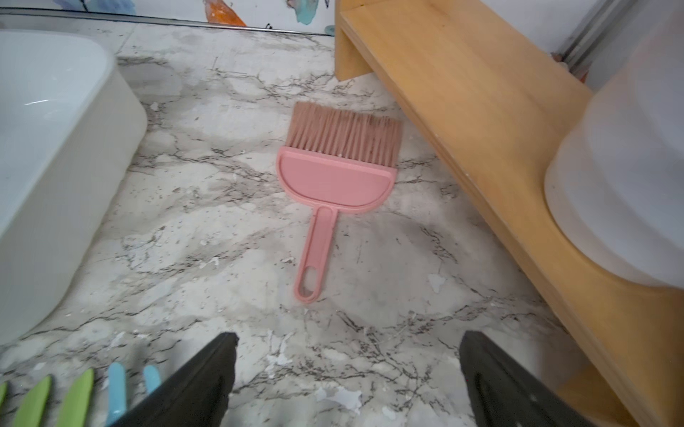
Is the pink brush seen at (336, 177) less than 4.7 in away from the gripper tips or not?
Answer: no
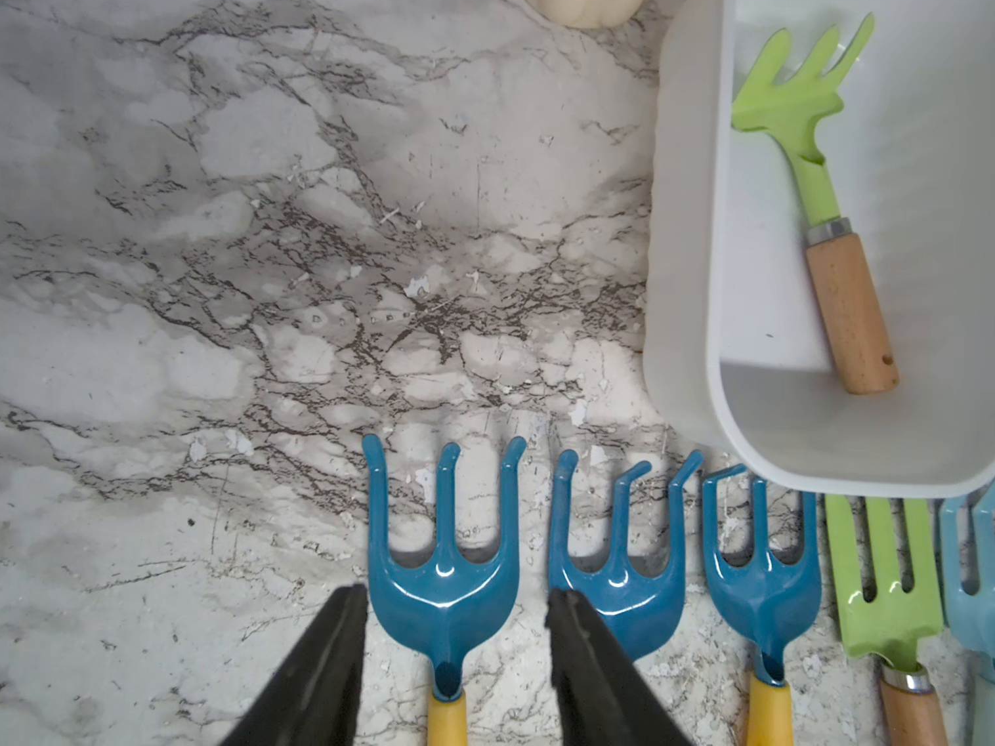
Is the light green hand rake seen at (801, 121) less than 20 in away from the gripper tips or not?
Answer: yes
